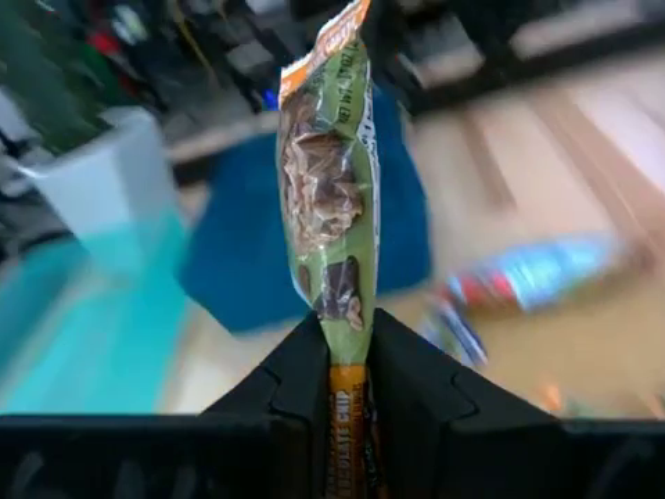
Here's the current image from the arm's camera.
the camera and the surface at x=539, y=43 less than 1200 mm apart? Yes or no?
yes

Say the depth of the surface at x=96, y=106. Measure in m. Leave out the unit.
0.419

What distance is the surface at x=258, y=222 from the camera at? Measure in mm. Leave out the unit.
490

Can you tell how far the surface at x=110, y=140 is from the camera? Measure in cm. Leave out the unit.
43.3

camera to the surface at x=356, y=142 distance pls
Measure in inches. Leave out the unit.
3.7

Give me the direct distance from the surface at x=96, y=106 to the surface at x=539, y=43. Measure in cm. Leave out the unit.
53.1

